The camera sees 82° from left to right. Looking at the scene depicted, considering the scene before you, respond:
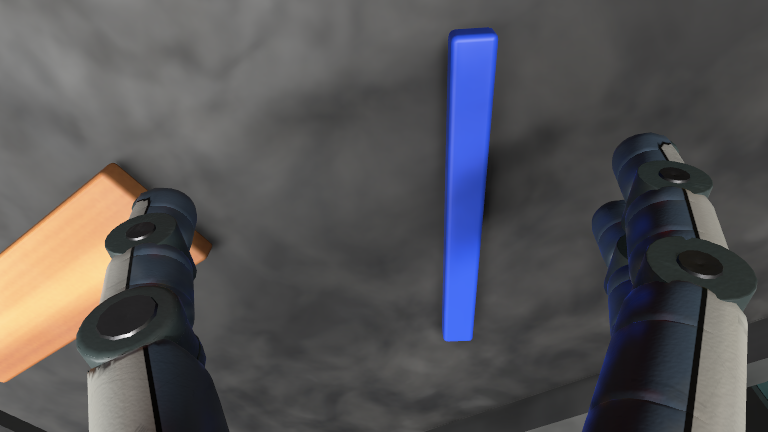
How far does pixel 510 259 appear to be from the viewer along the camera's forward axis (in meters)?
0.19

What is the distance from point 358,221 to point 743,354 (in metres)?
0.14

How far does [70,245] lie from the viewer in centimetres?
17.7

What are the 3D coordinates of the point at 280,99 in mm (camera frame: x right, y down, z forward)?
(-35, -40, 150)

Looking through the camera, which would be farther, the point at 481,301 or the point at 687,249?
the point at 481,301

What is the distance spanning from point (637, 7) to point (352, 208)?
0.379ft

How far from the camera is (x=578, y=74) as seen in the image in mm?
144

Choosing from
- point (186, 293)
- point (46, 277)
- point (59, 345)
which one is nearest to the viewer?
point (186, 293)

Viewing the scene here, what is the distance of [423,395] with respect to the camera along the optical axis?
0.25 m

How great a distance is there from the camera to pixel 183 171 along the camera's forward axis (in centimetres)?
16.7

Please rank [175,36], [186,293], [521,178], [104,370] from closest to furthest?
[104,370] → [186,293] → [175,36] → [521,178]

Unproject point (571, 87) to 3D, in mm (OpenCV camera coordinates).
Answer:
(62, -43, 146)

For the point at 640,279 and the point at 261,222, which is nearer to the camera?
the point at 640,279

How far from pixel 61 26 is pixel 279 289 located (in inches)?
4.96

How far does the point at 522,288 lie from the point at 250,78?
5.69 inches

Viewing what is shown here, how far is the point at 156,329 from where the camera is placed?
7.5 cm

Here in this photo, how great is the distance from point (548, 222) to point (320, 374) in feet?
0.48

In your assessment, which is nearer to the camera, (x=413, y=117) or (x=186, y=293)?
(x=186, y=293)

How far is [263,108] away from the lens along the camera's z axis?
0.15 m

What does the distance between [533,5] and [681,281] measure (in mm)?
98

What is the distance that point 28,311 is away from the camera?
201 millimetres

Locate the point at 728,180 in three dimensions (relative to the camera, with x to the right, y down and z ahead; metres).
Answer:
(0.130, -0.013, 0.167)

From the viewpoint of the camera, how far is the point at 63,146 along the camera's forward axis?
16.2 centimetres
